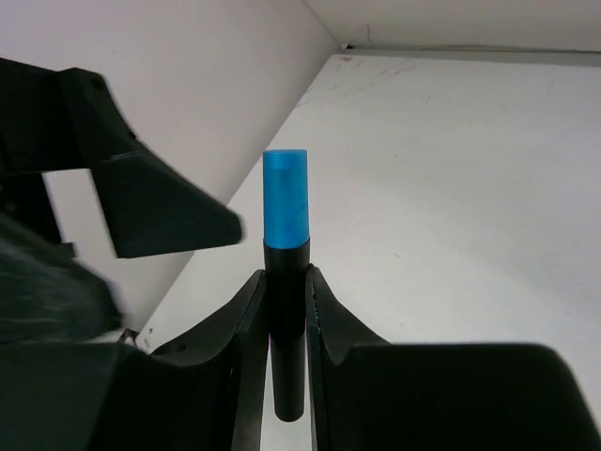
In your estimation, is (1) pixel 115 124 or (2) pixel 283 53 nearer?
(1) pixel 115 124

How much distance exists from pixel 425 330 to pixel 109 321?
336mm

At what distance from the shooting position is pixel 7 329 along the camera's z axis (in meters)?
0.10

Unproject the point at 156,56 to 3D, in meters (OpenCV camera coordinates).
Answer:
(-0.244, -0.287, 0.616)

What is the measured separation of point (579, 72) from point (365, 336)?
450 millimetres

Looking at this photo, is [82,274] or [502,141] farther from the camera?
[502,141]

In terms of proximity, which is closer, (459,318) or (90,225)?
(459,318)

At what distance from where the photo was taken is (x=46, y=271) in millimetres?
94

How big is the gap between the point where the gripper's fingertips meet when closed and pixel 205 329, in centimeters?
6.5

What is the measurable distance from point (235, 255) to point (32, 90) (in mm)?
485

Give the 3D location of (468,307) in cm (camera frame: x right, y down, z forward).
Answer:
(16.0, 7.7, 35.5)

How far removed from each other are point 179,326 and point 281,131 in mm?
411

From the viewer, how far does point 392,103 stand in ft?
1.80

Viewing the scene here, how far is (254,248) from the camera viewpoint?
24.32 inches

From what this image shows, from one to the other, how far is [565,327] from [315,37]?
2.185 ft

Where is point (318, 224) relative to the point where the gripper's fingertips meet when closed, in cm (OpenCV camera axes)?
(2.9, -2.5, 39.1)

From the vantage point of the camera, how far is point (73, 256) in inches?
7.77

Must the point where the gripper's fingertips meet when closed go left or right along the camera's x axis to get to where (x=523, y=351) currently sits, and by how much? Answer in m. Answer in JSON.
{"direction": "right", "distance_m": 0.025}

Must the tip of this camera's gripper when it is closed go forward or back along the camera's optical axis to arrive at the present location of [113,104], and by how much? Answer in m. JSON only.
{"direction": "forward", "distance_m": 0.052}

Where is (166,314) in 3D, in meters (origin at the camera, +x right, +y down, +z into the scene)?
(-0.260, 0.165, 0.708)

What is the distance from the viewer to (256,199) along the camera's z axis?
67.3cm

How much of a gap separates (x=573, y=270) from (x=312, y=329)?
1.053 feet

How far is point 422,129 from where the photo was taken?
491 mm

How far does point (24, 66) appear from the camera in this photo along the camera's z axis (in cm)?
17.2

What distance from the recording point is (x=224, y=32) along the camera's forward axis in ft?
2.15

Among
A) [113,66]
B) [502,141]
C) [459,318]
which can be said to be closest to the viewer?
[459,318]

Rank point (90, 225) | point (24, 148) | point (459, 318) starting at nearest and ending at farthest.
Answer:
point (24, 148) < point (459, 318) < point (90, 225)
